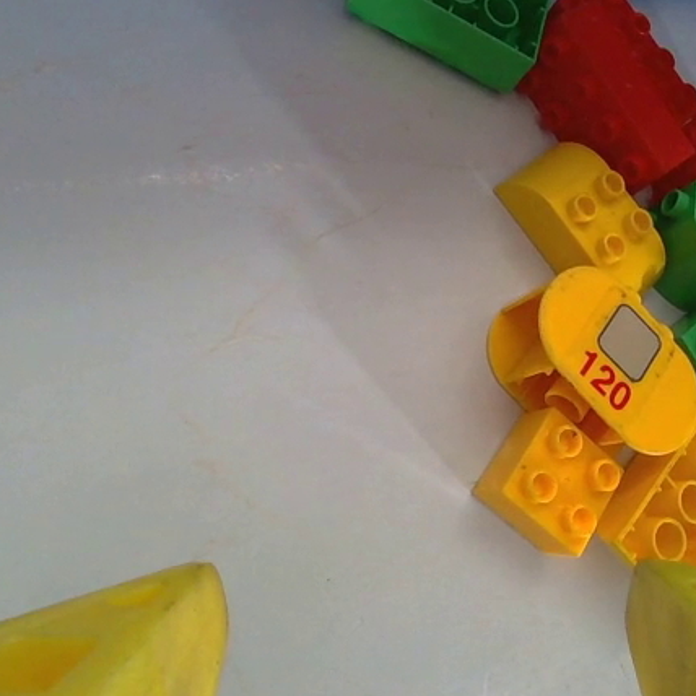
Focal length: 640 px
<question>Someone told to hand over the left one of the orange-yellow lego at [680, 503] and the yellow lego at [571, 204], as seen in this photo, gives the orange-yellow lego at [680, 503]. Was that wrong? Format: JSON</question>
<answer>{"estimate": "yes"}</answer>
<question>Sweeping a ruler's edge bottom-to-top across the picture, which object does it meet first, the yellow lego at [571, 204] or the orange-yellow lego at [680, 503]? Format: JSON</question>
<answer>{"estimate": "the orange-yellow lego"}</answer>
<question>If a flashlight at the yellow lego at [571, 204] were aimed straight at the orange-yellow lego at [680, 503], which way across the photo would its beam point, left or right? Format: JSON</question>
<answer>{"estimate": "right"}</answer>
